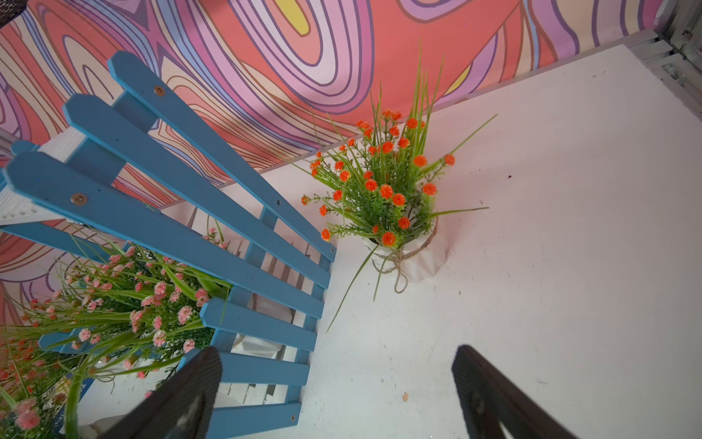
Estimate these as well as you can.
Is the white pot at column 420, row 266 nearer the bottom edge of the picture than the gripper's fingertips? no
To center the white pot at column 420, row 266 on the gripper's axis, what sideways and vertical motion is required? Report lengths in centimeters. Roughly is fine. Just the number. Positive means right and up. (+9, -7)
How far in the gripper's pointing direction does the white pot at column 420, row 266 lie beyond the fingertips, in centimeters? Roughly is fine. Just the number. 15
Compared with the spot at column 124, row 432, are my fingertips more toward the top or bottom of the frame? top
